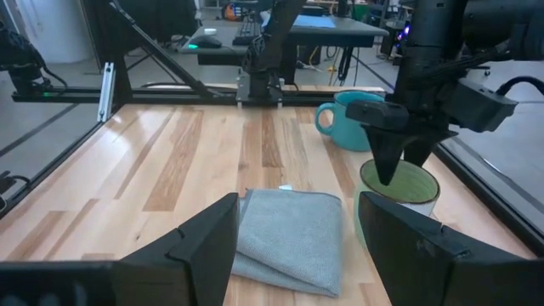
Operator: How far does the grey cloth seen at <290, 249> sit from the gripper fingertips?
Robot: around 23.9 centimeters
